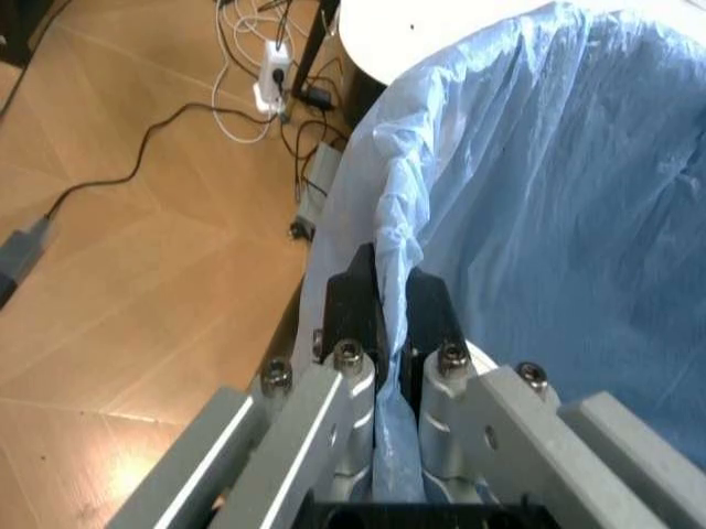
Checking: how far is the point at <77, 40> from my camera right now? around 100.9 centimeters
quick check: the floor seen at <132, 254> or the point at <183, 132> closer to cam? the floor seen at <132, 254>
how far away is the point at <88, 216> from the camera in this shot around 84.3 centimeters
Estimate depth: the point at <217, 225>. around 96.3 centimeters
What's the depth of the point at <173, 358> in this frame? around 80.1 centimeters
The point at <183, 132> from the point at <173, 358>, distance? around 50.8 centimeters
